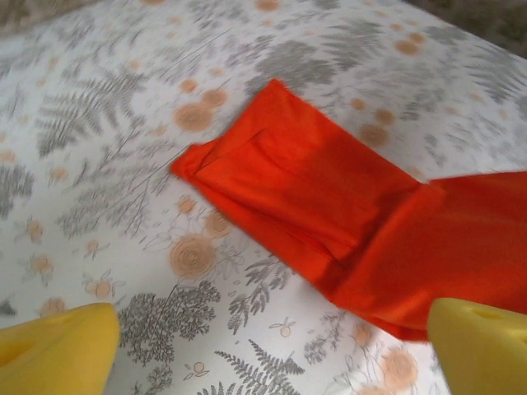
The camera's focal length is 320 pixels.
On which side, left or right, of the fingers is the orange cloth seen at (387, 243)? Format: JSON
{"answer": "right"}

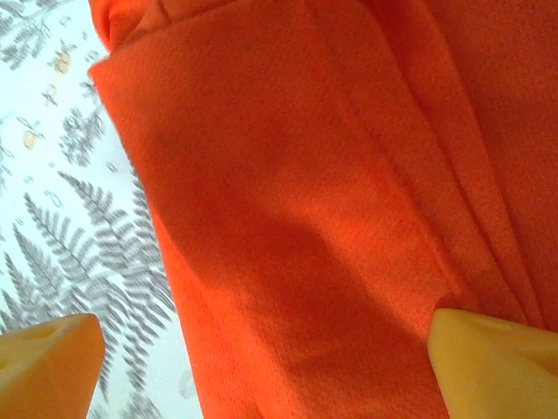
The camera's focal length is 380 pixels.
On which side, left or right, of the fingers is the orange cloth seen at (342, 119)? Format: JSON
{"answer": "right"}

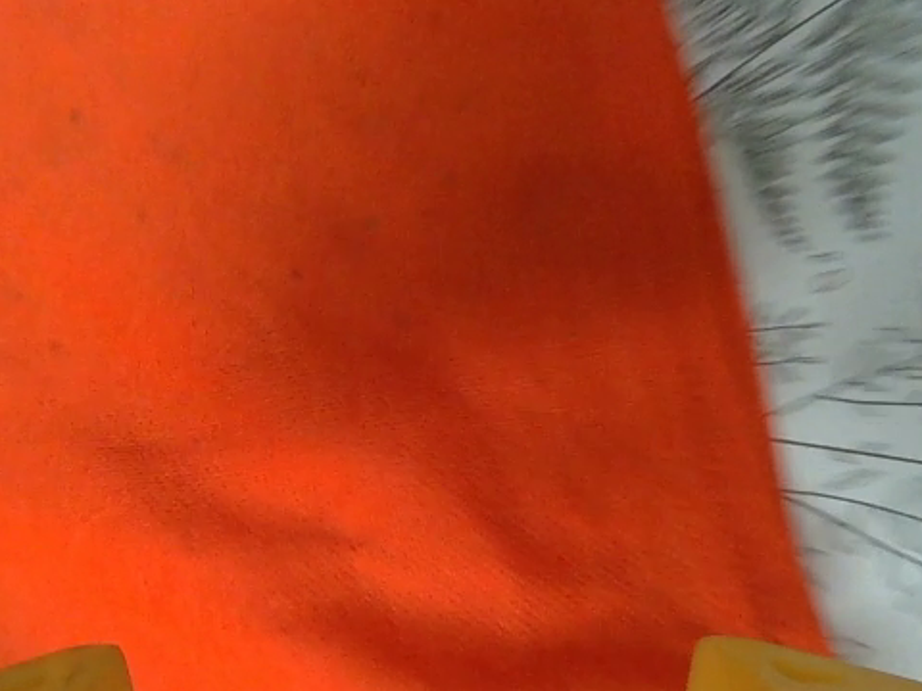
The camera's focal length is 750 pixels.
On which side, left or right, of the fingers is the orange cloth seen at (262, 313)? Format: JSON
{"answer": "left"}

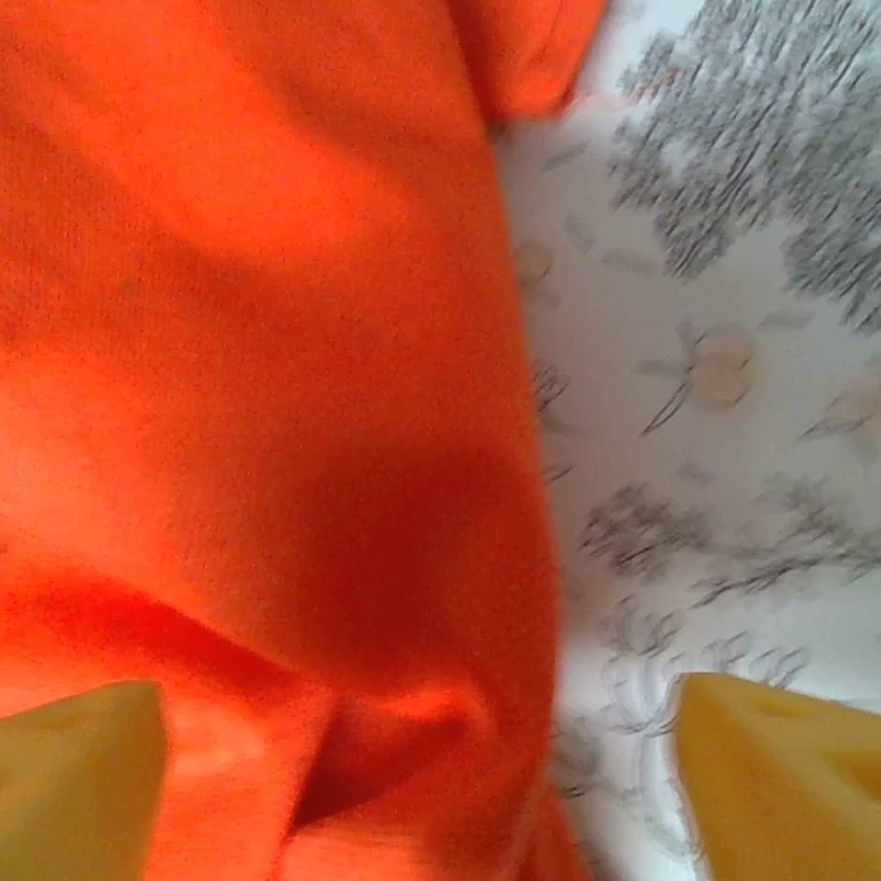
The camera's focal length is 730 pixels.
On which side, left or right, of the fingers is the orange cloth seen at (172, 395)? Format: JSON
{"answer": "left"}

